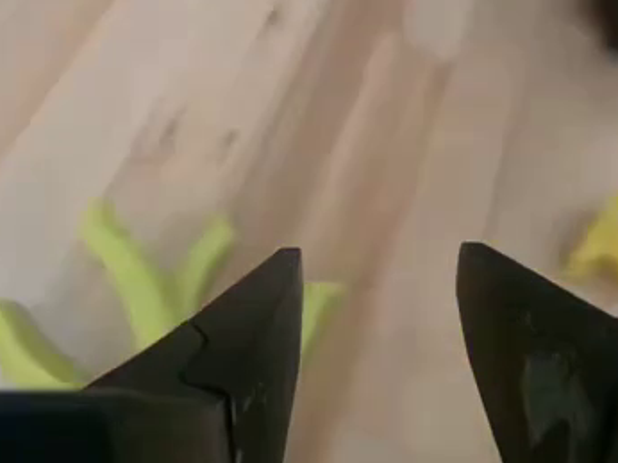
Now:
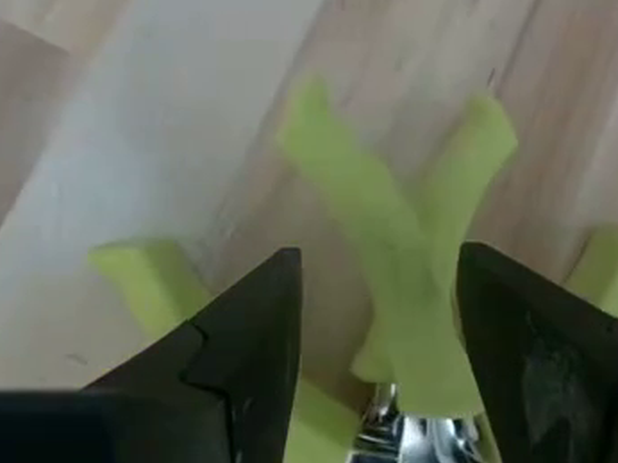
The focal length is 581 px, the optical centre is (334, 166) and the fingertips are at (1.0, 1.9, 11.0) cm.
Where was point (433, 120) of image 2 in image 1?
[189, 229]
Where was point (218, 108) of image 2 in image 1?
[53, 225]
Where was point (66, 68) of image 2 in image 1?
out of view
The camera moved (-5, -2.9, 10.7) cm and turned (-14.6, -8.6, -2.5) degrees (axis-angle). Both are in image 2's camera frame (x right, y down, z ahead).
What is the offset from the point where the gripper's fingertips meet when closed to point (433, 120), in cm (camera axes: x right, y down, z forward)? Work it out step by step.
Same point in image 1: (189, 229)
Lens distortion: small
Without the rotation = (189, 229) rotated by (14.6, 8.6, 2.5) degrees = (279, 76)
Shift in x = 279 - 433 = -154 px
Pixels from centre = 279 - 334 = -55 px
Depth = (focal length * move right - pixels from centre * move ahead) / shift = (581 * (-5) - (-55) * 10.7) / (-154) = (-2905 - (-588.5)) / (-154) = -2316.5 / (-154) = 15.0 cm
Right of the camera = (x - centre x) * depth / focal length = (433 - 334) * 15.0 / 581 = 2.6 cm
Down from the camera = (y - centre y) * depth / focal length = (120 - 166) * 15.0 / 581 = -1.2 cm
Offset = (right, down, depth) - fingertips = (2.6, -1.2, 15.0) - (1.0, 1.9, 11.0) = (1.6, -3.1, 4.0) cm
Would closing now pinch that exact spot? no
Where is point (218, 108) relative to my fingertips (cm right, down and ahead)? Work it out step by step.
Same point in image 1: (53, 225)
Lens distortion: small
Without the rotation = (53, 225) rotated by (14.6, 8.6, 2.5) degrees = (153, 67)
Shift in x = 153 - 218 = -65 px
Pixels from centre = 153 - 334 = -181 px
Depth = (focal length * move right - pixels from centre * move ahead) / shift = (581 * (-5) - (-181) * 10.7) / (-65) = (-2905 - (-1936.7)) / (-65) = -968.3 / (-65) = 14.9 cm
Right of the camera = (x - centre x) * depth / focal length = (218 - 334) * 14.9 / 581 = -3.0 cm
Down from the camera = (y - centre y) * depth / focal length = (108 - 166) * 14.9 / 581 = -1.5 cm
Offset = (right, down, depth) - fingertips = (-3.0, -1.5, 14.9) - (1.0, 1.9, 11.0) = (-4.0, -3.4, 3.9) cm
Would closing now pinch that exact spot? no
